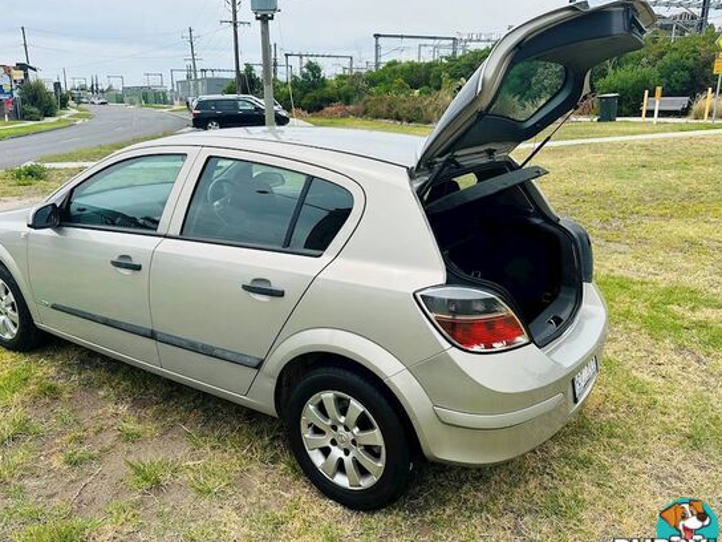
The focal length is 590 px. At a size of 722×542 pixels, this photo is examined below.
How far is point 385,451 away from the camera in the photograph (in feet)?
7.85

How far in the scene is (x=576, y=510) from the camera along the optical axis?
258 centimetres

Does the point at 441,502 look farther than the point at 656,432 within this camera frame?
No

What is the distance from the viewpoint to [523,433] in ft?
7.60

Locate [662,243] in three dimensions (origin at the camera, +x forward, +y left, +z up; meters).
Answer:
(6.40, -3.27, 0.30)

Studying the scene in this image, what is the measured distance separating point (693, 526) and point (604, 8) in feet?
6.97

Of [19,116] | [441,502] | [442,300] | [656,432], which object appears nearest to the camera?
[442,300]

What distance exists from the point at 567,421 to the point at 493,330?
25.6 inches

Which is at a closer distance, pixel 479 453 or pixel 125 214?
pixel 479 453

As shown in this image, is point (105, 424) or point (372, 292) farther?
point (105, 424)

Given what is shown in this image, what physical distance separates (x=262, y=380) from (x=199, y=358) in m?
0.39

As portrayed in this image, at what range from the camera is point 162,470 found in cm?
281

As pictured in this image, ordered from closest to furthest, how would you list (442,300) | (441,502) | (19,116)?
(442,300) < (441,502) < (19,116)

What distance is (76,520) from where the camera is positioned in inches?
98.8

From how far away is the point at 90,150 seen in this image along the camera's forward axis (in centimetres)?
1934

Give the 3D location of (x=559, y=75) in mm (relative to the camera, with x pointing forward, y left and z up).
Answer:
(2731, -925, 913)

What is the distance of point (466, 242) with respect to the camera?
10.4ft

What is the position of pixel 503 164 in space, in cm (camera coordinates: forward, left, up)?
(306, -74, 56)

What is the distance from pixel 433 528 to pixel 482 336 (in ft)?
2.90

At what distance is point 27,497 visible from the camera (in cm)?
266

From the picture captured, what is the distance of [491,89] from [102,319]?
7.95 ft

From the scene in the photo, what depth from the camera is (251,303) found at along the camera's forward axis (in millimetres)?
2604

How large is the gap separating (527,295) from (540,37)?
143 cm
